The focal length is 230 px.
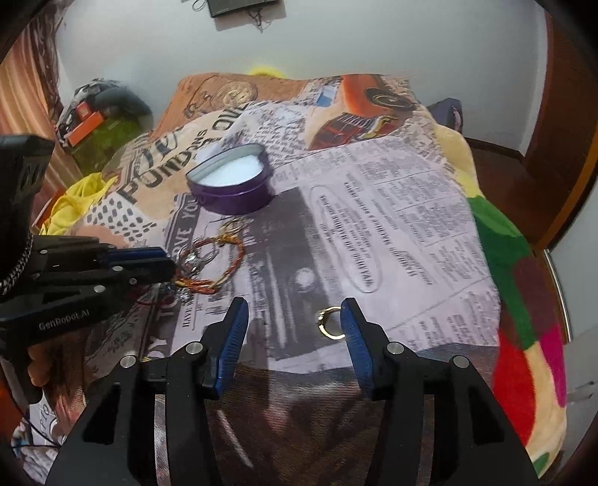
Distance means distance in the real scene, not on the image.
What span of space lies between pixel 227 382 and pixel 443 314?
12.1cm

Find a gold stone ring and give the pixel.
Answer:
[329,322]

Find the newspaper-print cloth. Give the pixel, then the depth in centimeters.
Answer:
[392,224], 17.4 centimeters

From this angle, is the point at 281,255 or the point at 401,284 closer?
the point at 401,284

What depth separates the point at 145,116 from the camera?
1.303 metres

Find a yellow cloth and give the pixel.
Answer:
(75,202)

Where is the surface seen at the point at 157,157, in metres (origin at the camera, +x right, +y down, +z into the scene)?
(-0.246, -0.165, 0.350)

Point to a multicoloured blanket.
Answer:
[516,337]

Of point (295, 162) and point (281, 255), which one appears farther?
point (295, 162)

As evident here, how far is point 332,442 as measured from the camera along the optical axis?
0.264 ft

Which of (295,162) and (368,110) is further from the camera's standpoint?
(368,110)

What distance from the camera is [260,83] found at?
58.4 centimetres

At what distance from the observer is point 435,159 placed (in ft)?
0.812

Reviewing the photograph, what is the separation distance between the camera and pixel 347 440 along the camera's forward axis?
8.0 centimetres

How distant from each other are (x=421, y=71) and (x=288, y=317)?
1576 millimetres

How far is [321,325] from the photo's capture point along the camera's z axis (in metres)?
0.127

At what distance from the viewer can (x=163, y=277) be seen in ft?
0.478

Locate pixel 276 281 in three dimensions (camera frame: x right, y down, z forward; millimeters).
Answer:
(-11, 23, 156)

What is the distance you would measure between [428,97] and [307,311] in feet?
5.297

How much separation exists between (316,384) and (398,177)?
212 mm

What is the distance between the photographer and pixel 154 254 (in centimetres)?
15.3
